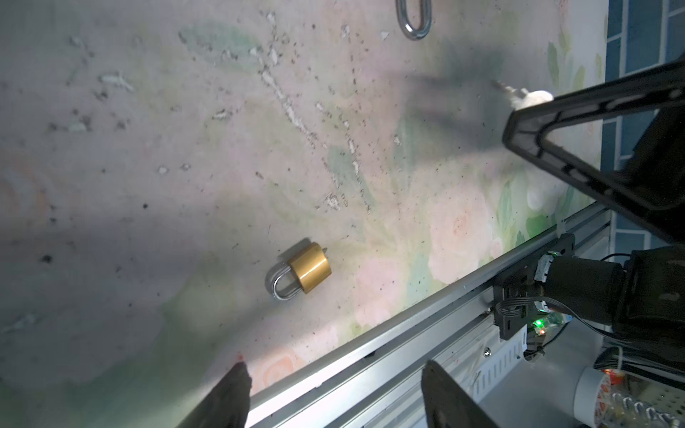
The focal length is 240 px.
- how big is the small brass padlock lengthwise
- ~3.6 cm.
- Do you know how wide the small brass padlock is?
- ~2.1 cm.
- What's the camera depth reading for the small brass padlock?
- ~13.5 cm.
